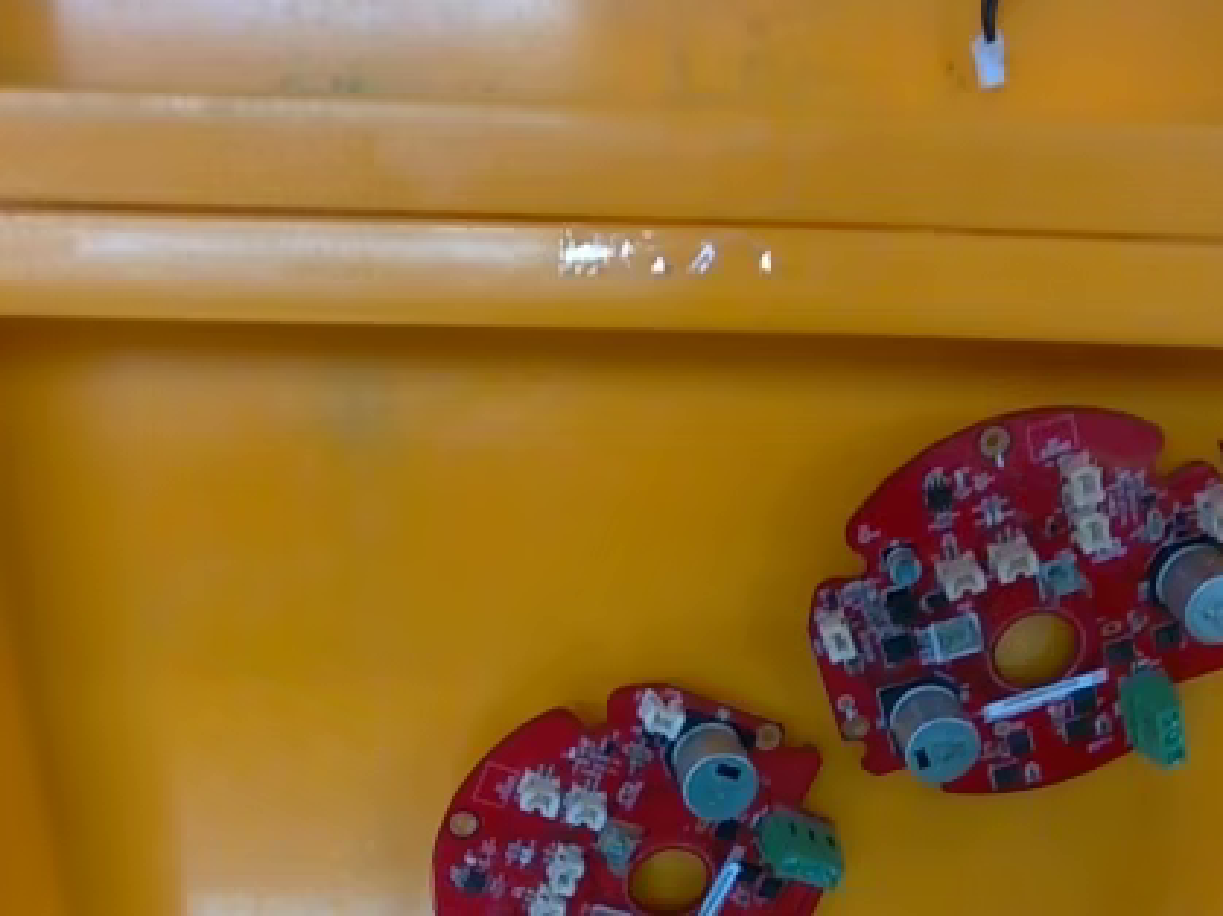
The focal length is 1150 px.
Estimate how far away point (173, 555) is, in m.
0.24
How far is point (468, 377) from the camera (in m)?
0.23
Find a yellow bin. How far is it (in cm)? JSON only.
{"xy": [401, 255], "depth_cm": 16.5}
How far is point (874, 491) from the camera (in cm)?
24.2
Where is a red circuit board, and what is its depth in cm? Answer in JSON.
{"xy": [868, 643], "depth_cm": 24.4}
